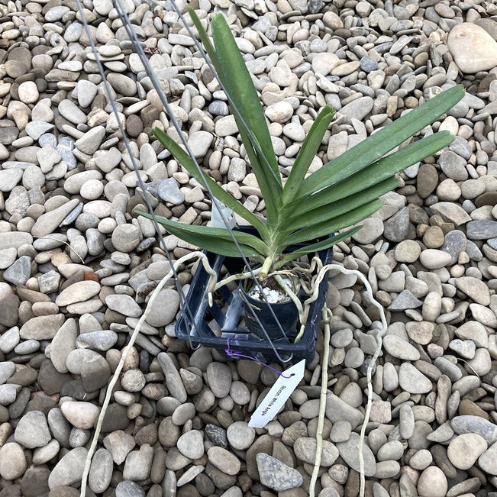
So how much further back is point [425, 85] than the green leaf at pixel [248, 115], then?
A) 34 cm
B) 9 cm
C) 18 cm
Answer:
A
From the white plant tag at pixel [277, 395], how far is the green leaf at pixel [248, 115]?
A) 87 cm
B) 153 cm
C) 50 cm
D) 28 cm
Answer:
D
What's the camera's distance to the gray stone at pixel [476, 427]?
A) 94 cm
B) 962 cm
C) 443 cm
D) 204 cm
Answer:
A
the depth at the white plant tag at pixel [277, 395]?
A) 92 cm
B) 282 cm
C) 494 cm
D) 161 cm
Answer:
A
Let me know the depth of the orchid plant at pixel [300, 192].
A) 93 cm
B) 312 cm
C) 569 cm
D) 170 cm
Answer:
A
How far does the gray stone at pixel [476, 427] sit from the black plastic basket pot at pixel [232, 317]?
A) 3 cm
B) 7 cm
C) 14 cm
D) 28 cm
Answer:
D
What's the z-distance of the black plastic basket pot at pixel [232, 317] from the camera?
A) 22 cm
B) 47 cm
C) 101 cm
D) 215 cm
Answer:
C
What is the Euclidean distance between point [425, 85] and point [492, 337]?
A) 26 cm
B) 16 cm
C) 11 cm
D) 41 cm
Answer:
D
